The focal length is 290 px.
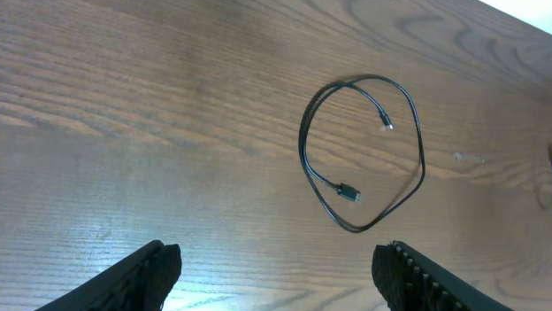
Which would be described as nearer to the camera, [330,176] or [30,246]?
[30,246]

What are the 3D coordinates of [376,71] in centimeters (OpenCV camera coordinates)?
(15.9, -13.3, 45.4)

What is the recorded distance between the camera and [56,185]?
0.979 feet

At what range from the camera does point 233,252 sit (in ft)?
1.197

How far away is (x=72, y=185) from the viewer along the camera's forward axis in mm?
304

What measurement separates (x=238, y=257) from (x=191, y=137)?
16.2 centimetres

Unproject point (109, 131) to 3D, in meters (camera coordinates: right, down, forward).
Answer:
(-0.184, -0.026, 0.317)

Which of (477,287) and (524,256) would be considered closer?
(477,287)

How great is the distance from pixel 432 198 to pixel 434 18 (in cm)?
31.7

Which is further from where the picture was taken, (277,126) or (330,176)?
(330,176)

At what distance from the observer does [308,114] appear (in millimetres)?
407

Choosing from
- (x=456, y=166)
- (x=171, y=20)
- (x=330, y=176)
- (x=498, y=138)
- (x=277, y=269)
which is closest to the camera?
(x=171, y=20)

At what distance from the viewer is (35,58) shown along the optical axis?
294mm

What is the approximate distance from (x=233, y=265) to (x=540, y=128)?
2.300 feet

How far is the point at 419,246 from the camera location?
47.8 cm

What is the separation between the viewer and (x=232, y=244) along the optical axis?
1.196 feet

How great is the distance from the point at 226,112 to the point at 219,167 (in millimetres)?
69

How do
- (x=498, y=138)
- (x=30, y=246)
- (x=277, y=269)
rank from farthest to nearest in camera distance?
(x=498, y=138) > (x=277, y=269) > (x=30, y=246)

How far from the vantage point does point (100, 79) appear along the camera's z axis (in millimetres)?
315

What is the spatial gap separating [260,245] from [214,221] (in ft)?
0.231

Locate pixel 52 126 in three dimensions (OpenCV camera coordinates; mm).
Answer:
(-233, -30, 298)

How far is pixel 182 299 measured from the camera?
1.122ft

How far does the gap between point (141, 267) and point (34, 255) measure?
1.000 feet
